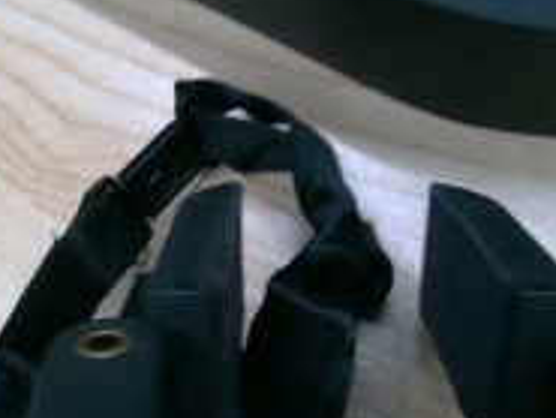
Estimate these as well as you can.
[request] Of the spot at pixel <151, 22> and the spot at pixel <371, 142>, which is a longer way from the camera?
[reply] I'd go with the spot at pixel <151, 22>.
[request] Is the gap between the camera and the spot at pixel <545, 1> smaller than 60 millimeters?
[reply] no
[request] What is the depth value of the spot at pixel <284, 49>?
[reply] 142 millimeters from the camera.
